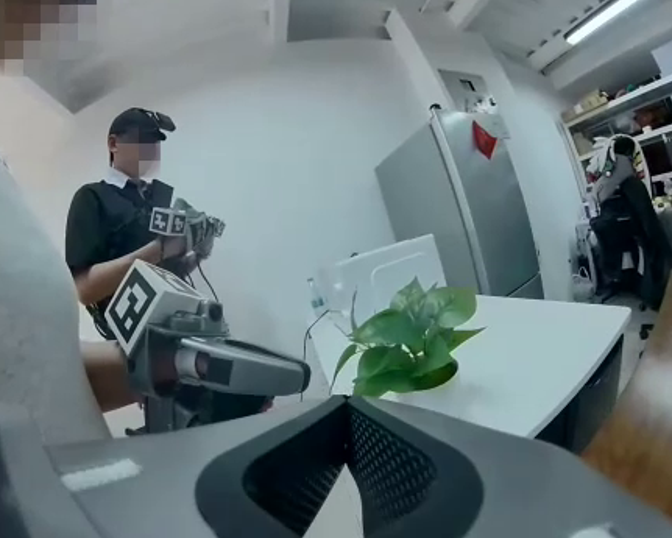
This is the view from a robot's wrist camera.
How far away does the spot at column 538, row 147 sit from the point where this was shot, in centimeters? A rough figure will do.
The depth is 172 centimeters.

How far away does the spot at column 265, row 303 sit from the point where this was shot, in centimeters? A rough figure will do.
Looks like 127 centimeters.

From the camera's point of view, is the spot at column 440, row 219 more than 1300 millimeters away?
Nope

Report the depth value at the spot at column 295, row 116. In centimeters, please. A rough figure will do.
The spot at column 295, row 116 sits about 139 centimeters away.

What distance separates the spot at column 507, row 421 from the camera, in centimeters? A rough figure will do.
The camera is 23 centimeters from the spot at column 507, row 421.

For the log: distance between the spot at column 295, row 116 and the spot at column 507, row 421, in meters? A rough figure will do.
That's roughly 1.72 meters.

